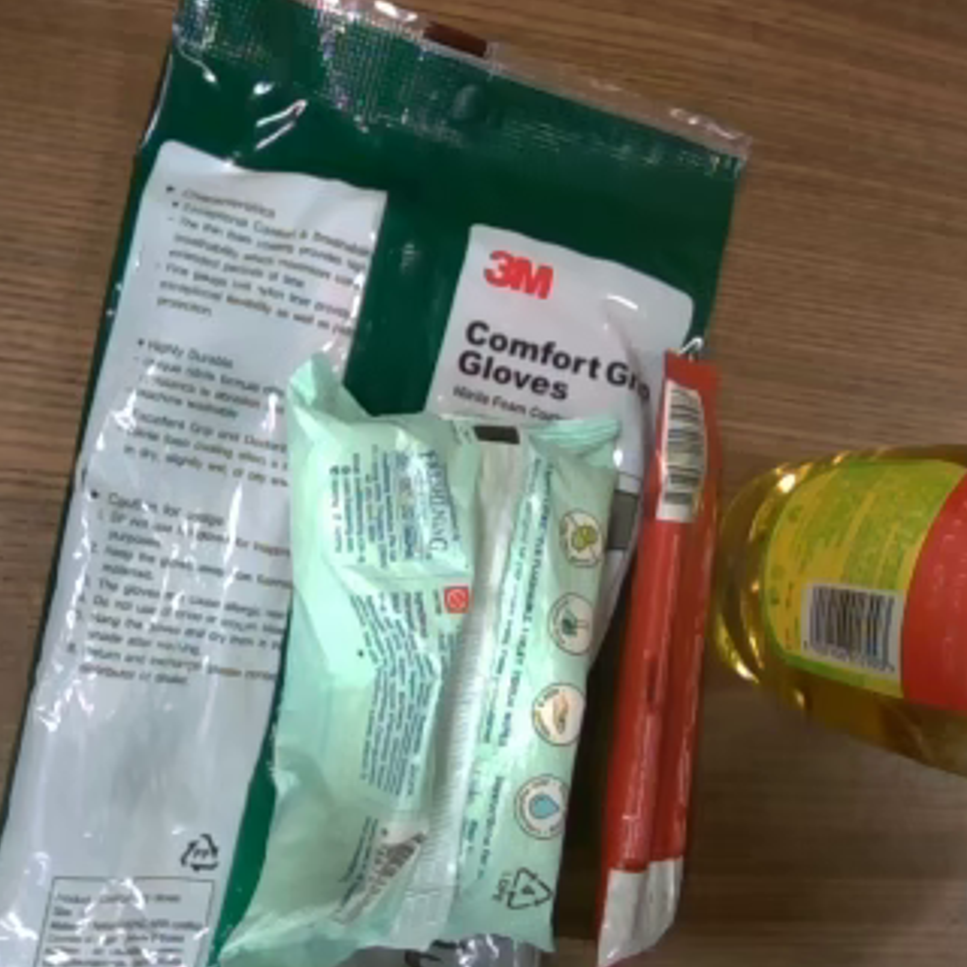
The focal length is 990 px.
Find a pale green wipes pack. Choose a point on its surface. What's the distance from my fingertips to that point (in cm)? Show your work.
Where the fingertips would meet: pixel (457, 855), depth ≈ 9.5 cm
Pale green wipes pack: pixel (451, 506), depth ≈ 19.5 cm
Ahead = object depth - fingertip depth = 19.5 - 9.5 = 10.0 cm
Right of the fingertips ≈ -0.2 cm
Down from the fingertips ≈ -3.4 cm
Straight-line distance = sqrt(ahead^2 + right^2 + down^2) = sqrt(10.0^2 + (-0.2)^2 + (-3.4)^2) = 10.6 cm
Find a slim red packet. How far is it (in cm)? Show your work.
Location: (654, 744)
Edges: (633, 953), (689, 360)
Apparent span = sqrt((689 - 633)^2 + (953 - 360)^2) = 596 px
True span ≈ 14.2 cm
Distance from the camera = focal length * true span / apparent span = 990 * 14.2 / 596 = 23.6 cm
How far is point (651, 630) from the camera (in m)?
0.230
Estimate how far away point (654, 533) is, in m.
0.229
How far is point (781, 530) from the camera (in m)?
0.222
